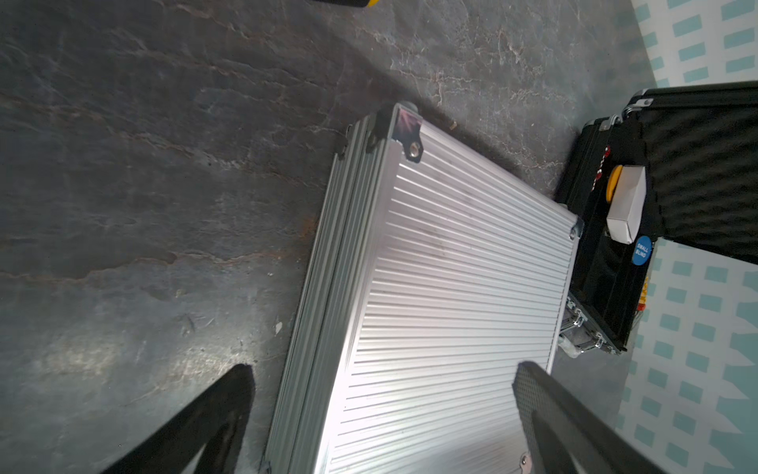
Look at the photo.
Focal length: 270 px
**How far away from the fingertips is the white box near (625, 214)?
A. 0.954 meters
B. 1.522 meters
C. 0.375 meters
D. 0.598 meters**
C.

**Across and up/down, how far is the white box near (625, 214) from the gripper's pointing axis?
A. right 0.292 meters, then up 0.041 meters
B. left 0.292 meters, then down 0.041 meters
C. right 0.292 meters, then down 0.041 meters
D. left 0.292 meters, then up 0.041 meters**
C.

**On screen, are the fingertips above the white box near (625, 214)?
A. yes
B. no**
B.

